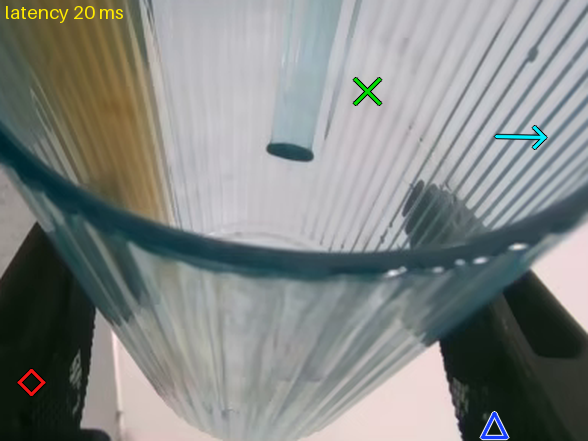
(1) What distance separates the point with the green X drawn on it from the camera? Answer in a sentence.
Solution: That's 13.6 centimetres.
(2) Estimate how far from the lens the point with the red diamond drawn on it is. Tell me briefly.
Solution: Approximately 6.6 centimetres.
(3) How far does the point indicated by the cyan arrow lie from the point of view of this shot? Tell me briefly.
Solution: Approximately 9.8 centimetres.
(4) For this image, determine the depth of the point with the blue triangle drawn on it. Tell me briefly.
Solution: Maybe 8.9 centimetres.
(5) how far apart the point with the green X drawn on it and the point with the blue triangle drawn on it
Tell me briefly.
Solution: roughly 8.5 centimetres
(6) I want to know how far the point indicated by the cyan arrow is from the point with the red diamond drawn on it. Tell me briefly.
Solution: Looks like 9.8 centimetres.
